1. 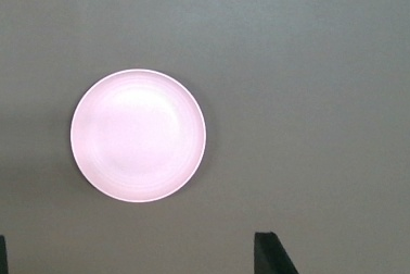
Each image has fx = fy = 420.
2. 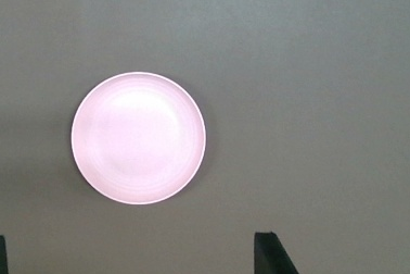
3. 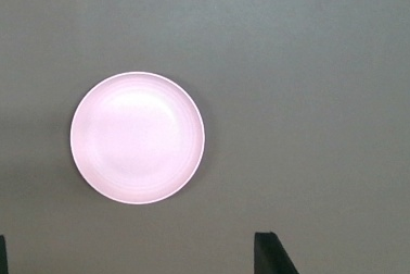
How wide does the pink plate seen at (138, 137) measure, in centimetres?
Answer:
20.0 cm
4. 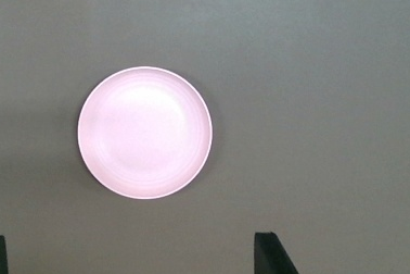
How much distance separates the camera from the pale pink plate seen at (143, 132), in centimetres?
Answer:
63.5 cm
